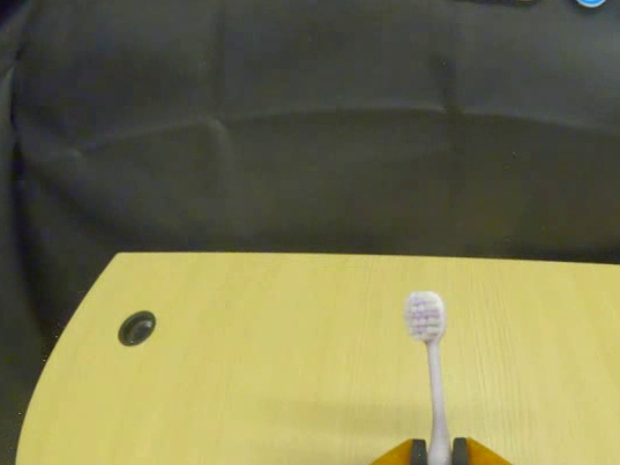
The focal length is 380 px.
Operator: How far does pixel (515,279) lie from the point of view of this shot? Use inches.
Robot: 14.4
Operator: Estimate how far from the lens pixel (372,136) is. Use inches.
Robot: 17.6
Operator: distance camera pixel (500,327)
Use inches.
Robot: 12.3
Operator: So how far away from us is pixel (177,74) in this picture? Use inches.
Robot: 18.9
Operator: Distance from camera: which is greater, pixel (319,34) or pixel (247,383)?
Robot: pixel (319,34)
